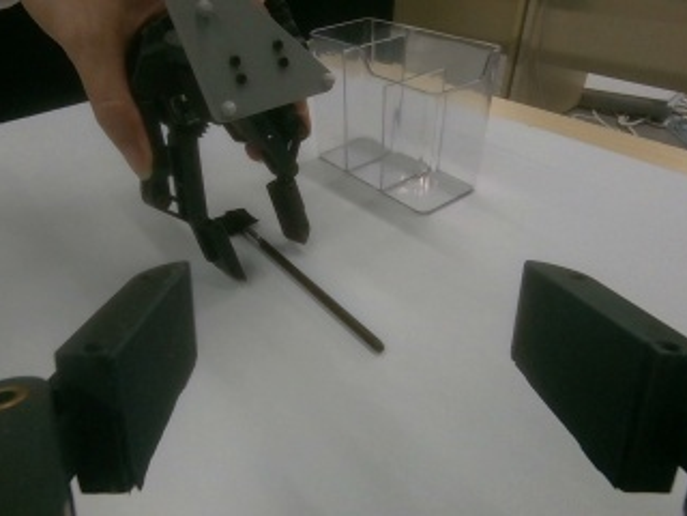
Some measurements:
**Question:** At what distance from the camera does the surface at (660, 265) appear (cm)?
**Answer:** It's about 28.9 centimeters away.

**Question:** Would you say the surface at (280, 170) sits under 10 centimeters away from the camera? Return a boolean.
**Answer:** false

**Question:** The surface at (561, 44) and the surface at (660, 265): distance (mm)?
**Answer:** About 1559 millimeters apart.

